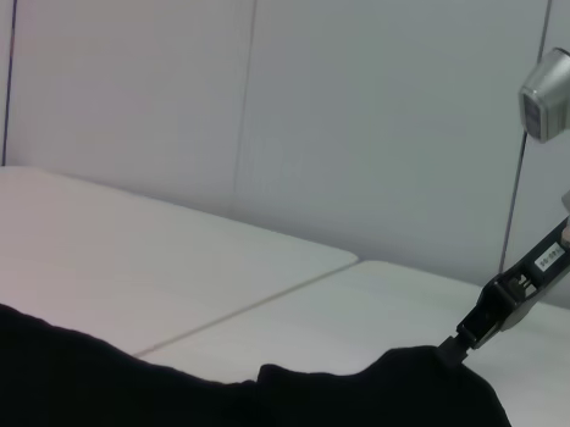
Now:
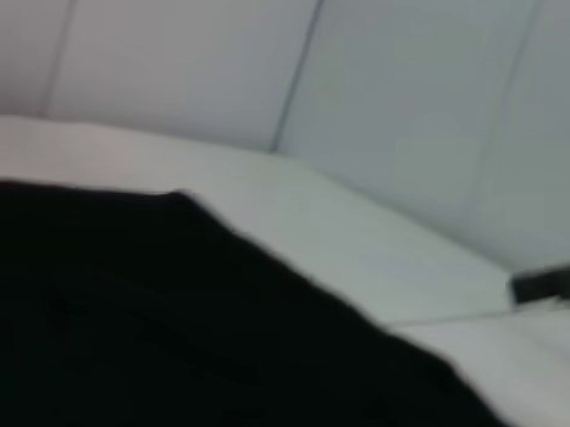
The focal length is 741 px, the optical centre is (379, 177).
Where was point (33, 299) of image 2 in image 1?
out of view
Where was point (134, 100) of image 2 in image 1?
out of view
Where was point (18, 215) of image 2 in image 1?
out of view
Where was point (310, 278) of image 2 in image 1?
[32, 328]
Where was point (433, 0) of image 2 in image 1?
out of view
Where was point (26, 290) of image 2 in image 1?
out of view
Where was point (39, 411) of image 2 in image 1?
out of view
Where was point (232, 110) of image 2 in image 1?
out of view
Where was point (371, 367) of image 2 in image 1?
[116, 424]
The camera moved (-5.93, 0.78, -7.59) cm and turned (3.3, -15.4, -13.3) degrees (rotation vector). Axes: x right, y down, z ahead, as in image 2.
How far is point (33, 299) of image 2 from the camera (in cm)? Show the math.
Same point in image 1: out of view, so can't triangulate
Depth by eye ≈ 46.1 cm
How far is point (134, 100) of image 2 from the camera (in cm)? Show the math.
Same point in image 1: out of view, so can't triangulate
Depth by eye ≈ 104.6 cm
